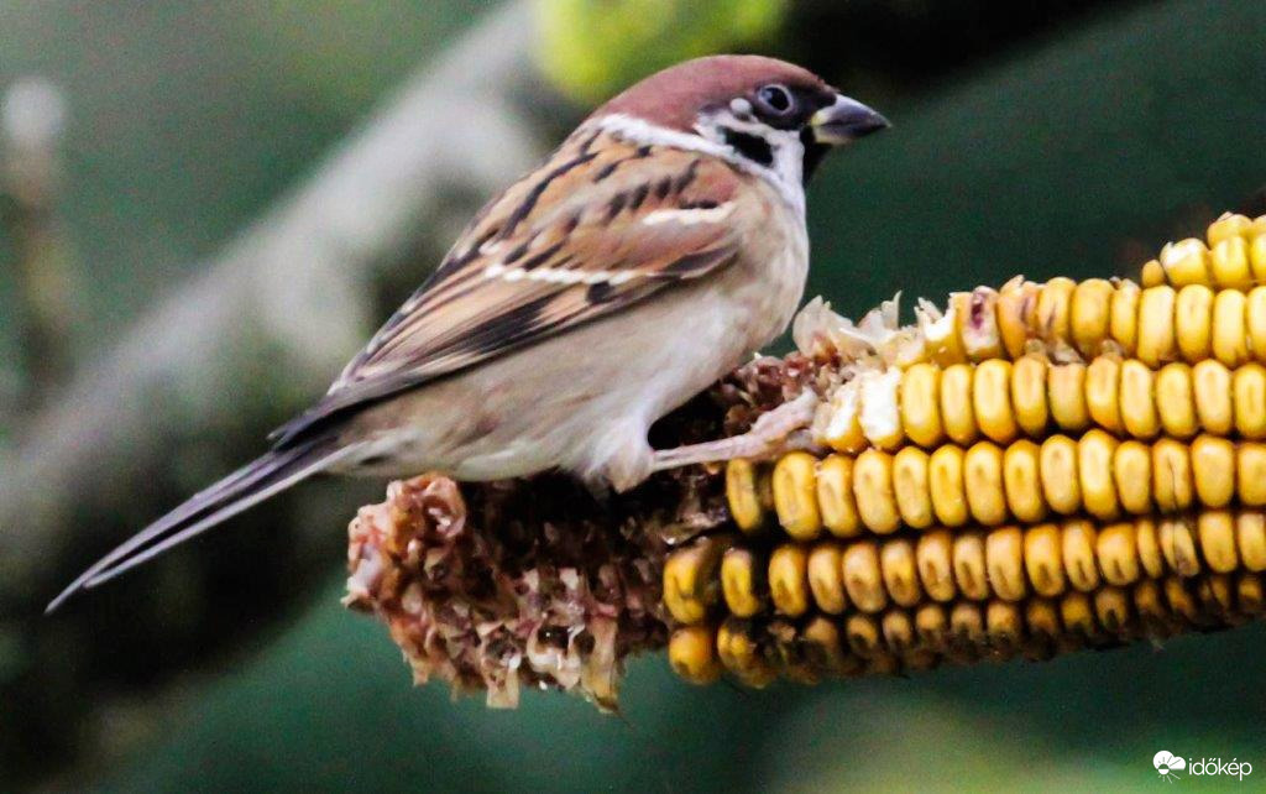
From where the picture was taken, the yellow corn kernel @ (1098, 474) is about 0.29 m away.
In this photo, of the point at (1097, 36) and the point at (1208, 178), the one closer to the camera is the point at (1208, 178).
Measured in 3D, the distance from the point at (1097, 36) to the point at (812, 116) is 0.08 m.
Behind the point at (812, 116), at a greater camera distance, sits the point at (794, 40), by 0.09 m.
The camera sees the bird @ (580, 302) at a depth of 0.35 m.
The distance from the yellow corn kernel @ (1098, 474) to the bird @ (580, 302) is 0.09 m.
